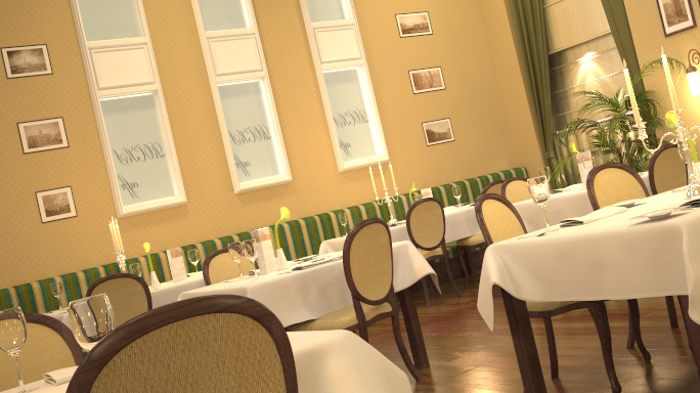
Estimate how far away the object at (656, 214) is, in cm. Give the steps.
Endpoints: (629, 219), (690, 209)
Real size ≈ 21.2 cm
Size in pixels = √((690 - 629)² + (219 - 209)²) = 62 px
Focal length ≈ 910 px
Depth = focal length · real size / size in pixels = 910 · 21.2 / 62 = 311.2 cm
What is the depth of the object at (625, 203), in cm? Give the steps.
Endpoints: (606, 205), (648, 198)
Real size ≈ 18.9 cm
Size in pixels = √((648 - 606)² + (205 - 198)²) = 43 px
Depth = focal length · real size / size in pixels = 910 · 18.9 / 43 = 400.0 cm
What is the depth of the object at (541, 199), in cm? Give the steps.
Endpoints: (537, 176), (550, 231)
Real size ≈ 23.1 cm
Size in pixels = √((550 - 537)² + (231 - 176)²) = 57 px
Depth = focal length · real size / size in pixels = 910 · 23.1 / 57 = 368.8 cm
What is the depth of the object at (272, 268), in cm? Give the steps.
Endpoints: (253, 272), (292, 267)
Real size ≈ 24.9 cm
Size in pixels = √((292 - 253)² + (272 - 267)²) = 39 px
Depth = focal length · real size / size in pixels = 910 · 24.9 / 39 = 581.0 cm
